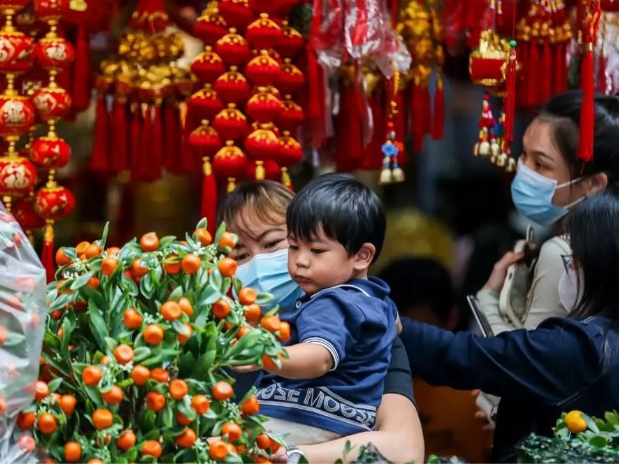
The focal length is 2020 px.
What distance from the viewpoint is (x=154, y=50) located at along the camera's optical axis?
492 cm

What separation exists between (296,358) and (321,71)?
78.5 inches

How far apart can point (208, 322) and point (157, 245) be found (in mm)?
124

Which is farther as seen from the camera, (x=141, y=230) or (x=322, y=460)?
(x=141, y=230)

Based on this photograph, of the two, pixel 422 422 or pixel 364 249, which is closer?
pixel 364 249

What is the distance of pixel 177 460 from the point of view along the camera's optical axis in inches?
101

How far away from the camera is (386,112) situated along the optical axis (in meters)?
5.12

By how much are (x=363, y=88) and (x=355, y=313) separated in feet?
6.14

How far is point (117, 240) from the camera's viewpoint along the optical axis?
5.80m

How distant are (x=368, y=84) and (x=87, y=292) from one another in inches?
97.1

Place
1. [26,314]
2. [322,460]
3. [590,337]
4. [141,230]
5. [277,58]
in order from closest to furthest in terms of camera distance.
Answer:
[26,314], [322,460], [590,337], [277,58], [141,230]

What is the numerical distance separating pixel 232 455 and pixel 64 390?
0.26 metres

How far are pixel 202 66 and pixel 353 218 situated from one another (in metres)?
1.22

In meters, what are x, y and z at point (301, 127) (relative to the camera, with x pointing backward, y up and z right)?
(-4.97, 0.26, -0.02)

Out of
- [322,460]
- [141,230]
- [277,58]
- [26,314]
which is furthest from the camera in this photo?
[141,230]

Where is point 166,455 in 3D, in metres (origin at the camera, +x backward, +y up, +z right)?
(-2.57, -0.28, -0.18)

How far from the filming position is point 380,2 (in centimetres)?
464

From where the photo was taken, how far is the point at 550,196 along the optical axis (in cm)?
460

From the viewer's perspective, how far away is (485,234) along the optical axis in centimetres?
607

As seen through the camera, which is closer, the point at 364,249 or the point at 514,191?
the point at 364,249

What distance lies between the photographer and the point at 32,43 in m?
4.15

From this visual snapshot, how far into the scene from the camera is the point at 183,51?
16.5 ft

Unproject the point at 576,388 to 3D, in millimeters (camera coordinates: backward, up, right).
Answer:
(-3667, -285, 487)
